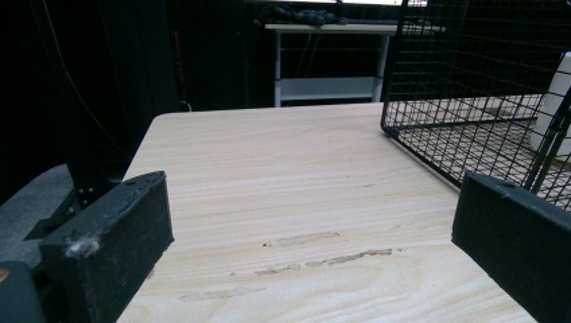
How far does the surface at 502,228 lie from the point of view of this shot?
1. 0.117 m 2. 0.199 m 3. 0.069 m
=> 3
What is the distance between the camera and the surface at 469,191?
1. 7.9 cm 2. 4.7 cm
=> 1
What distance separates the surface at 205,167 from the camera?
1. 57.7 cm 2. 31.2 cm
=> 2
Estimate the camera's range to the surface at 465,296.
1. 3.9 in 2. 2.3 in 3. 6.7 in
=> 3
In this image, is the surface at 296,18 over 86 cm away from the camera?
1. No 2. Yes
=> 2
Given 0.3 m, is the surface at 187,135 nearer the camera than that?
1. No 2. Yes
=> 1
